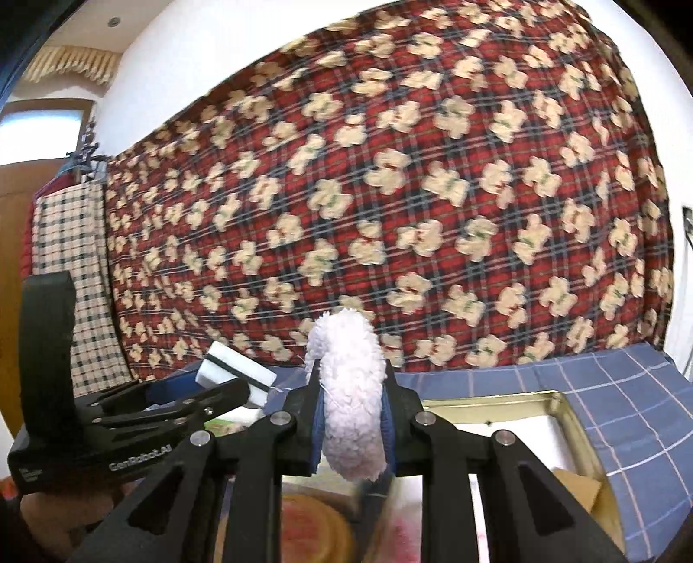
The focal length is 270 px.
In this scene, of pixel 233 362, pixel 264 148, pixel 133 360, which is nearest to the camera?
pixel 233 362

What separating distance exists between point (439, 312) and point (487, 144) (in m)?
0.308

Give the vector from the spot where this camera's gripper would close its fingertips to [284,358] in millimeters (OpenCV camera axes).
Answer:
(-146, 97, 441)

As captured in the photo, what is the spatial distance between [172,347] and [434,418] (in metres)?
0.924

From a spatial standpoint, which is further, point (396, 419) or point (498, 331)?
point (498, 331)

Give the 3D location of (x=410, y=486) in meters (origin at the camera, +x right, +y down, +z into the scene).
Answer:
(0.062, 0.191, 0.217)

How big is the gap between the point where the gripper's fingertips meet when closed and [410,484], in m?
0.188

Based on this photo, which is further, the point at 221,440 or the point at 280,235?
the point at 280,235

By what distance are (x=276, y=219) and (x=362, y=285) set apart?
205 mm

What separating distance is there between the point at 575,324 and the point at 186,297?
89.5 cm

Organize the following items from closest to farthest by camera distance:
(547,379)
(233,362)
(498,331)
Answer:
(233,362) → (547,379) → (498,331)

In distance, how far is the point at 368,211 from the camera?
0.426 metres

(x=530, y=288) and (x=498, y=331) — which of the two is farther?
(x=498, y=331)

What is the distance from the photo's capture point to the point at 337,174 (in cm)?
42.1

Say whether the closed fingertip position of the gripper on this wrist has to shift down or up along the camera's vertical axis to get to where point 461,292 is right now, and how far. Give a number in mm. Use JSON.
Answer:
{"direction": "up", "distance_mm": 46}

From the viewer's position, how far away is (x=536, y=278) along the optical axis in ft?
1.248

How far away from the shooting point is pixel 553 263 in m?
0.361

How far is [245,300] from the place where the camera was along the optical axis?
21.59 inches

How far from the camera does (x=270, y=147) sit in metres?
0.470

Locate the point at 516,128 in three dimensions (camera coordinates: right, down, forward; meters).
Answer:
(0.288, -0.293, 0.322)

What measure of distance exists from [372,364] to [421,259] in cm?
35.7

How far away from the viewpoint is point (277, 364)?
1.912 ft

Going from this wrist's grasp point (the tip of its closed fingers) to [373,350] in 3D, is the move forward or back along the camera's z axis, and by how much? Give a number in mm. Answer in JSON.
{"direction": "back", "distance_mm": 23}

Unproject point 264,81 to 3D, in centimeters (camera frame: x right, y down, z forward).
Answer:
(-19.5, -49.6, 43.3)

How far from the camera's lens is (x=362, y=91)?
390 millimetres

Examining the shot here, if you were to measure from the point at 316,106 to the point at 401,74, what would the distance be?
0.177 m

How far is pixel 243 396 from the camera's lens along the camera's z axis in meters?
0.160
